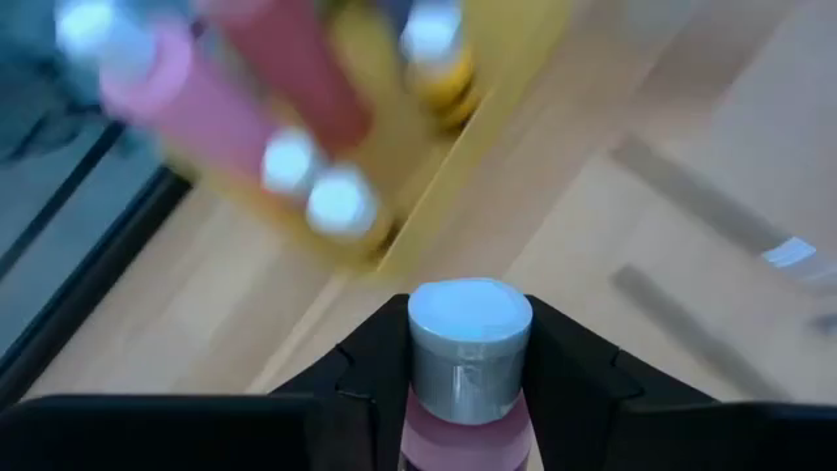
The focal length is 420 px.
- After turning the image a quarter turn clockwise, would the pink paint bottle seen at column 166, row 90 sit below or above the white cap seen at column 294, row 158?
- Above.
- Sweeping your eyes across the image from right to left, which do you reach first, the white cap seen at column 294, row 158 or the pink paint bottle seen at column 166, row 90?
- The white cap.
